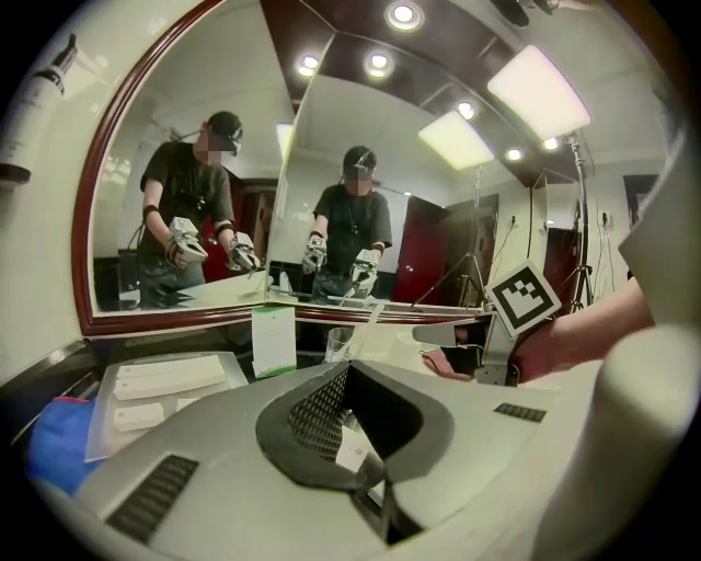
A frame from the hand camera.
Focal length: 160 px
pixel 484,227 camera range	145 centimeters.
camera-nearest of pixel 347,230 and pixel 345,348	Pixel 345,348.
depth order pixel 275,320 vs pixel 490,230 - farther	Pixel 490,230.
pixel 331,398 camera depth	8 centimeters.
